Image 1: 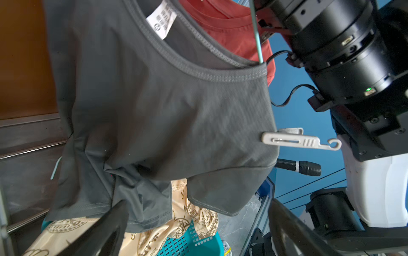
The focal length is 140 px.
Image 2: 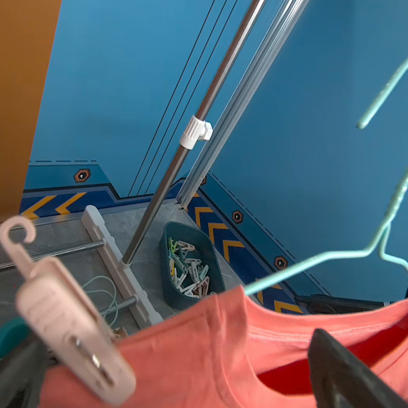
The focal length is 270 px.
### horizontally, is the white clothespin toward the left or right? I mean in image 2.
left

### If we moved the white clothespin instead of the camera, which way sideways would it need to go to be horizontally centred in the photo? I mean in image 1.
left

